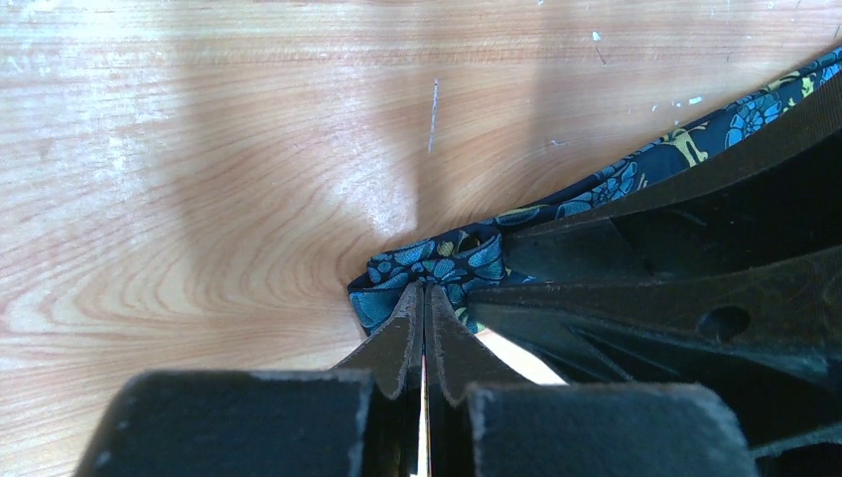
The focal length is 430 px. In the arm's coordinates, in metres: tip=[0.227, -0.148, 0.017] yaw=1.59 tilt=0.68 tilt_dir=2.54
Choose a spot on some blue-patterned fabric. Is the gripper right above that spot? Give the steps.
Blue-patterned fabric: pixel (454, 258)
Where the gripper would land: (411, 279)
Offset right in the picture ≈ 0.010 m
Offset up in the picture ≈ 0.012 m
Picture right, in the arm's axes = (cos(yaw), sin(yaw)) = (cos(1.59), sin(1.59)) = (-0.019, 1.000)
Picture up, in the arm's axes = (-sin(yaw), cos(yaw)) = (-1.000, -0.019)
Move = offset right × picture right + offset up × picture up = 0.010 × (-0.019, 1.000) + 0.012 × (-1.000, -0.019) = (-0.012, 0.010) m
New position = tip + move = (0.227, -0.148) + (-0.012, 0.010) = (0.215, -0.138) m
Distance to move = √((-0.012)² + 0.010²) = 0.016 m
Lined up (within 0.02 m)? 0.016 < 0.02, so yes
